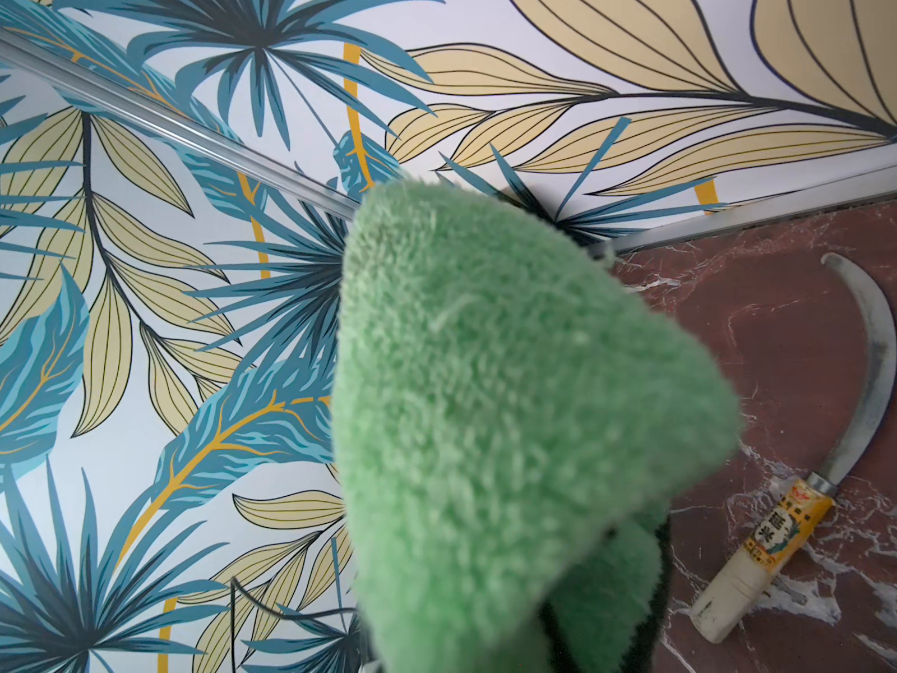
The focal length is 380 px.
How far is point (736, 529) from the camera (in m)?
0.299
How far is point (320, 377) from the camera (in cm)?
73.6
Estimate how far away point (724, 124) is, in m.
0.314
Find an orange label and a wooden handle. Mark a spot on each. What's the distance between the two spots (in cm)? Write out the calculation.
Orange label: pixel (787, 526), depth ≈ 25.6 cm
Wooden handle: pixel (727, 599), depth ≈ 27.0 cm
Difference across the image ≈ 6.3 cm
Depth difference = 27.0 - 25.6 = 1.4 cm
Total distance = sqrt(difference across the image^2 + depth difference^2) = sqrt(6.3^2 + 1.4^2) = 6.5 cm
